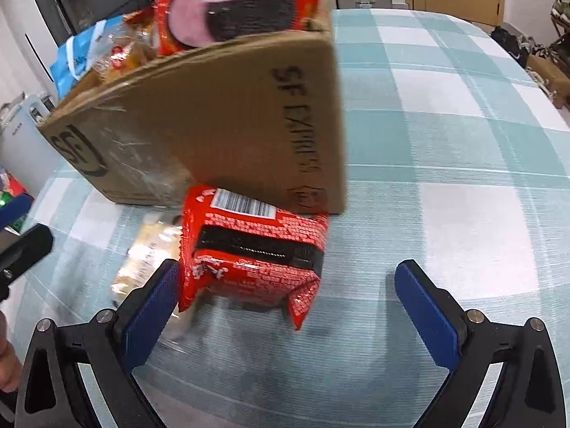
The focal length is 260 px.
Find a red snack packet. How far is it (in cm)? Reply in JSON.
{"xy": [253, 252], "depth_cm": 10.9}
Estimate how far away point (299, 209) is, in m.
0.15
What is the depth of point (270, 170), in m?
0.13
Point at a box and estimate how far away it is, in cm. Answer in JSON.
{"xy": [245, 119], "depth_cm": 9.9}
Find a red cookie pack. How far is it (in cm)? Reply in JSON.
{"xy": [232, 2], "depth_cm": 7.3}
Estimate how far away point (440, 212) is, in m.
0.14
